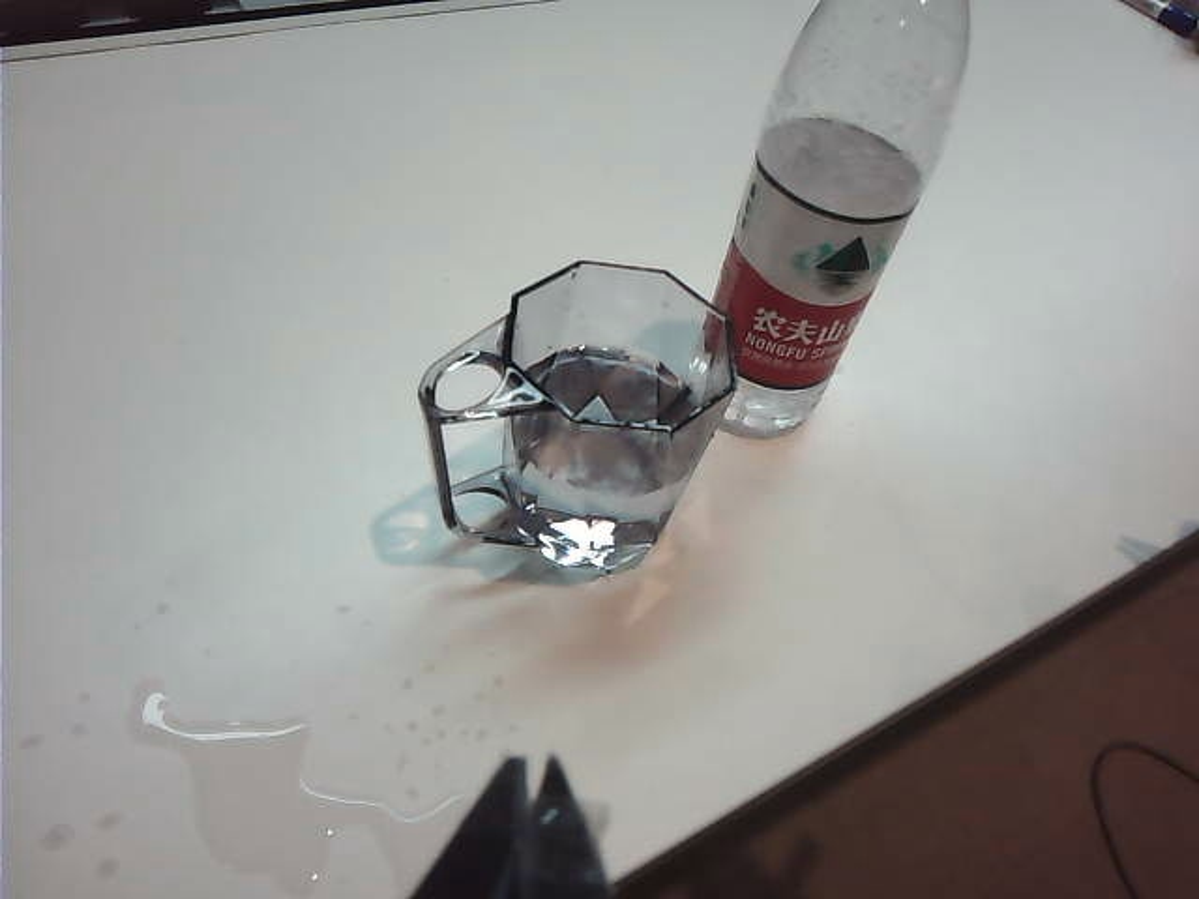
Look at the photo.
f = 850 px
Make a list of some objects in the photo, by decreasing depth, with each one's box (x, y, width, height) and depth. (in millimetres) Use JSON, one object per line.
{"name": "clear glass mug", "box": [418, 262, 318, 309], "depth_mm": 323}
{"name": "plastic water bottle", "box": [716, 0, 253, 436], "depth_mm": 271}

